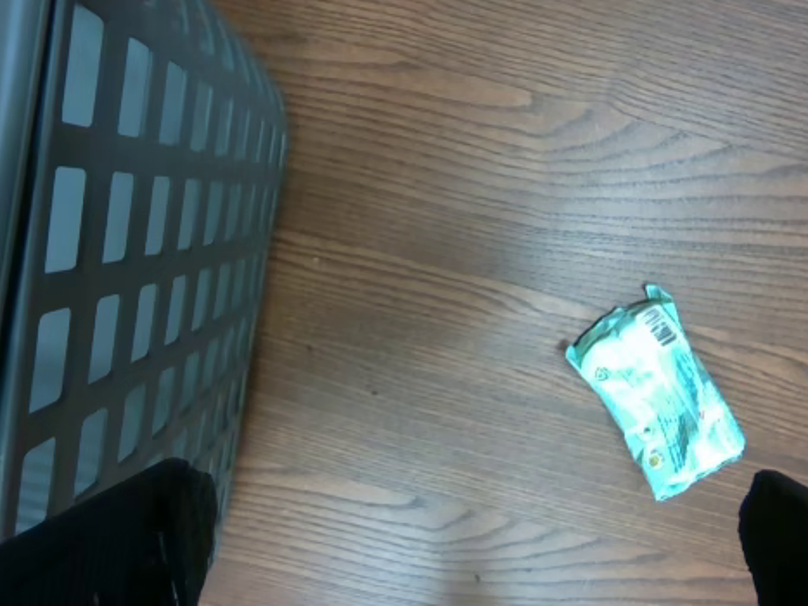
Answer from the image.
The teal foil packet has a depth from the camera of 36 cm.
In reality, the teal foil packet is 6 cm wide.
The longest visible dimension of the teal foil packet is 12 cm.
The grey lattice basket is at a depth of 17 cm.
